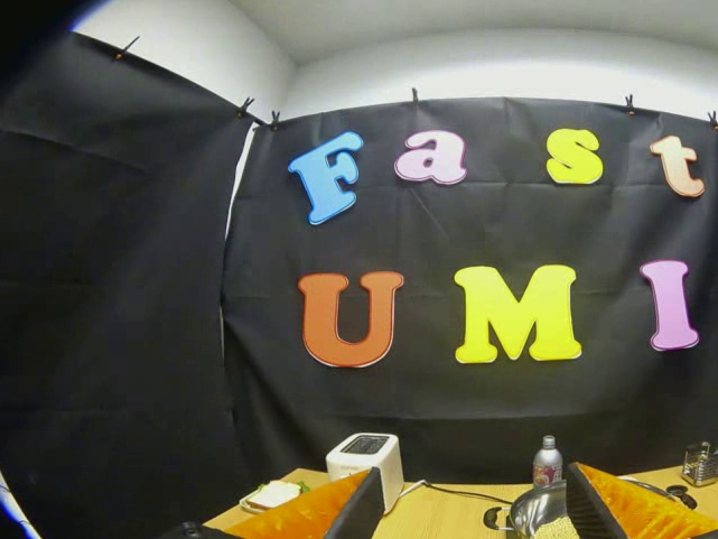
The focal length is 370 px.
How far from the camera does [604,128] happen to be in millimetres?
998

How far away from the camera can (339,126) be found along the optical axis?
4.247 ft

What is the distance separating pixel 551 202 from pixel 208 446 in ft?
4.26

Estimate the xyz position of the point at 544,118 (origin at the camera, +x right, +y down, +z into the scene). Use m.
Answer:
(0.607, -0.658, 1.076)

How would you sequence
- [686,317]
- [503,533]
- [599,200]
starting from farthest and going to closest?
[599,200] > [686,317] > [503,533]

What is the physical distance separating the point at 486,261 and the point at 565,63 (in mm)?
1251

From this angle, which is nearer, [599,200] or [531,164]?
[599,200]

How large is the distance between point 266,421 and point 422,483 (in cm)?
51.0

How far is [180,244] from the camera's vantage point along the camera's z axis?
1.02m

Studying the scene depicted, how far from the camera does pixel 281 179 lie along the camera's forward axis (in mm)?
1261

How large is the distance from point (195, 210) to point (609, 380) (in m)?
1.37

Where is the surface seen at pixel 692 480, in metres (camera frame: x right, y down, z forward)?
(0.628, 0.476, 0.352)

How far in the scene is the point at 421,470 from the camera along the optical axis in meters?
0.81

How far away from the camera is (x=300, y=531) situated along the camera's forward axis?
83 millimetres

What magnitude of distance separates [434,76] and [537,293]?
1.17m

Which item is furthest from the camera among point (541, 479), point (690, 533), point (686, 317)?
point (686, 317)

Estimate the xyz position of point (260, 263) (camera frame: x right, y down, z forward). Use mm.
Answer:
(-328, -29, 1155)

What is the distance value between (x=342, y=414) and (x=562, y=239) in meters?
0.85

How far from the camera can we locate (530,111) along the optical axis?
1102 mm

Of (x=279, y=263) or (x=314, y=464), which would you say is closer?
(x=314, y=464)

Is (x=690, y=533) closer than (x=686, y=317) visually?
Yes

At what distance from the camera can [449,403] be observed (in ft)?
2.79

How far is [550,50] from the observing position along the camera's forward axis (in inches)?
50.48
